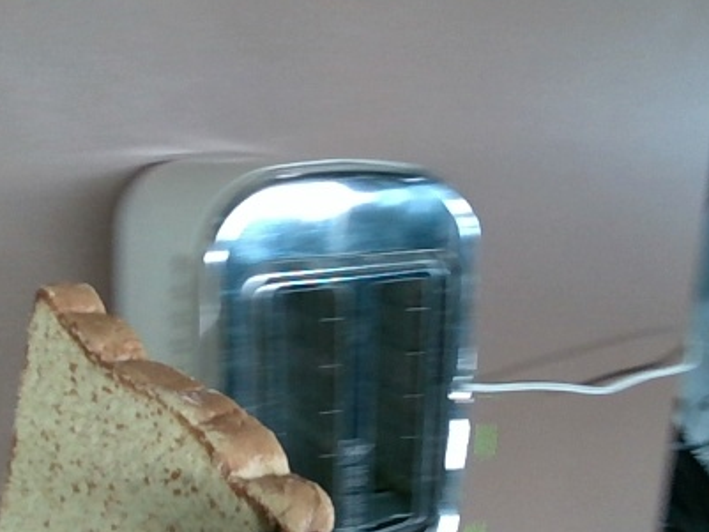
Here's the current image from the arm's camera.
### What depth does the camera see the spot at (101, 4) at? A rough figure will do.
42 centimeters.

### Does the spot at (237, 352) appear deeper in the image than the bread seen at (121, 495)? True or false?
True.

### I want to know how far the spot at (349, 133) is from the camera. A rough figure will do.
52 centimeters.

